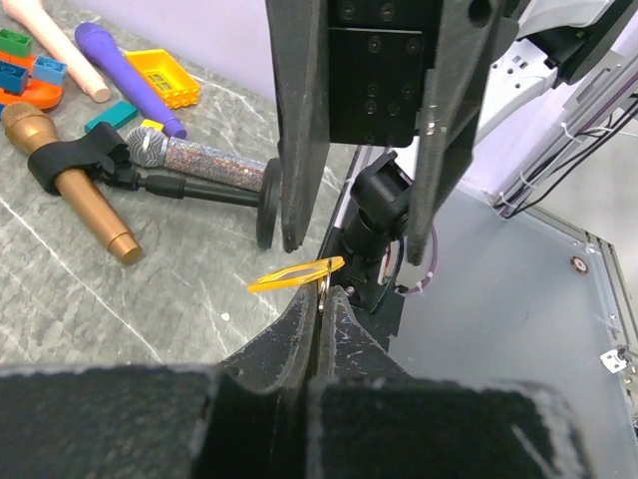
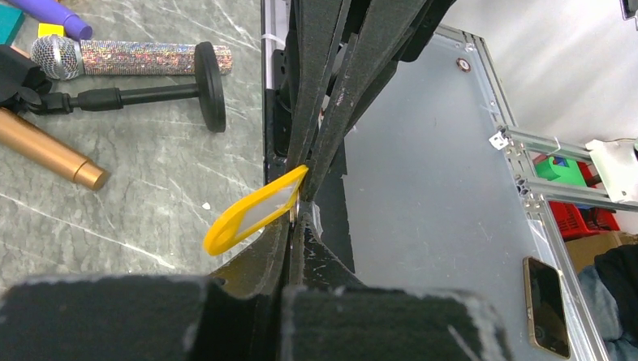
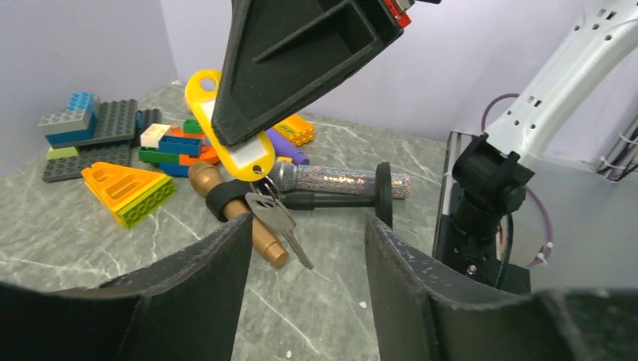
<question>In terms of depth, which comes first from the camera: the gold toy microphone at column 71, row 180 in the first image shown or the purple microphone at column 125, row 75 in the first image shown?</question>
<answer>the gold toy microphone</answer>
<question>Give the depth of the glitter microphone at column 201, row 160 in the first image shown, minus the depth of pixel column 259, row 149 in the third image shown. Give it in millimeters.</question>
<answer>424mm</answer>
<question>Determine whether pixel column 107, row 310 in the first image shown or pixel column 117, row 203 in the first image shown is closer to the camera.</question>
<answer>pixel column 107, row 310 in the first image shown</answer>
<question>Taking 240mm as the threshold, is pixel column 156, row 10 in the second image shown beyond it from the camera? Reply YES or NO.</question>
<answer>YES</answer>
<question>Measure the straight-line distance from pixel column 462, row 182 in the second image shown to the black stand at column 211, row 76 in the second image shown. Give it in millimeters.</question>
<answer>approx. 463mm</answer>
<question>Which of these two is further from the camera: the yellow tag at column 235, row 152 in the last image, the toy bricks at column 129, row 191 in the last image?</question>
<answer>the toy bricks</answer>
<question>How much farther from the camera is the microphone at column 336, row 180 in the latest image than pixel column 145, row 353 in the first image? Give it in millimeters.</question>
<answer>130mm</answer>
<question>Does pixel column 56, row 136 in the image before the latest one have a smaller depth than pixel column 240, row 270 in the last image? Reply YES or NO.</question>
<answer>NO</answer>
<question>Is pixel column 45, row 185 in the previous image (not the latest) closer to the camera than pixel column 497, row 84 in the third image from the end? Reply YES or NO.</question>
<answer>YES</answer>
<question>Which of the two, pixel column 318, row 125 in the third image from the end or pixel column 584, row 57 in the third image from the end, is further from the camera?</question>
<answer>pixel column 584, row 57 in the third image from the end</answer>
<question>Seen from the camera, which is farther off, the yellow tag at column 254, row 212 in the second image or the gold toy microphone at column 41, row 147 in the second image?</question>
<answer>the gold toy microphone</answer>
